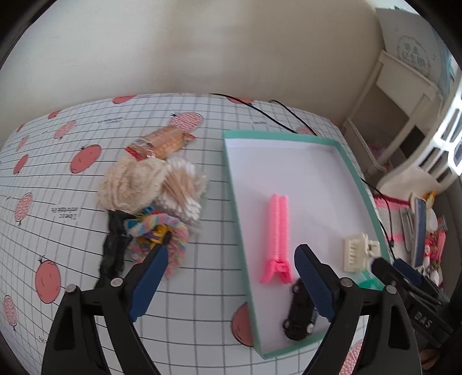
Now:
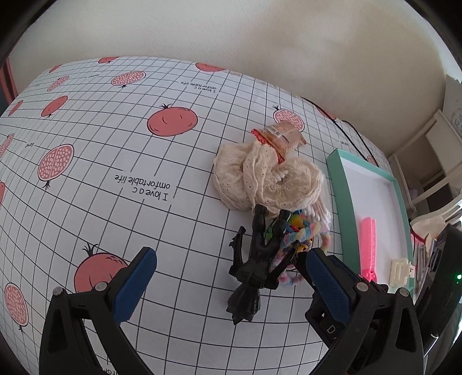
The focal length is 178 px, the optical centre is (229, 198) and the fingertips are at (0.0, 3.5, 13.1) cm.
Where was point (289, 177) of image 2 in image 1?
[132, 181]
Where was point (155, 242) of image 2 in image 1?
[69, 249]
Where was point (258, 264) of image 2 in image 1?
[108, 257]
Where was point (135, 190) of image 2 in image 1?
[60, 216]
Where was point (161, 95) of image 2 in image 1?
[82, 138]
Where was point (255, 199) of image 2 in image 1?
[113, 206]
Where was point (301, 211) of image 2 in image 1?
[150, 208]
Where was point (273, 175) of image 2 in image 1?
[128, 182]
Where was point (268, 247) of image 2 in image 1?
[113, 243]
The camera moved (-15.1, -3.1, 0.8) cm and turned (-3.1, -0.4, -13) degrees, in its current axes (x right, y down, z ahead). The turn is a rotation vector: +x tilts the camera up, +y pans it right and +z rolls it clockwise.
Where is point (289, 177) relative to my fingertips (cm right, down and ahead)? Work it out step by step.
In image 1: (132, 181)
Lens distortion: too large to triangulate
Depth ≈ 15.9 cm
Right of the camera ≈ 5.5 cm
Down from the camera ≈ -2.0 cm
Offset = (right, down, depth) − fingertips = (5.5, -2.0, 15.9) − (0.0, 3.5, 13.1) = (5.5, -5.5, 2.8) cm
Would closing now pinch that exact spot? no
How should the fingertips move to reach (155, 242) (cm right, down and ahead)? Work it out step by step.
In image 1: (69, 249)
Lens distortion: too large to triangulate
Depth ≈ 15.0 cm
Right of the camera ≈ -6.9 cm
Down from the camera ≈ 4.1 cm
Offset = (right, down, depth) − fingertips = (-6.9, 4.1, 15.0) − (0.0, 3.5, 13.1) = (-6.9, 0.6, 1.9) cm
Would closing now pinch that exact spot? no
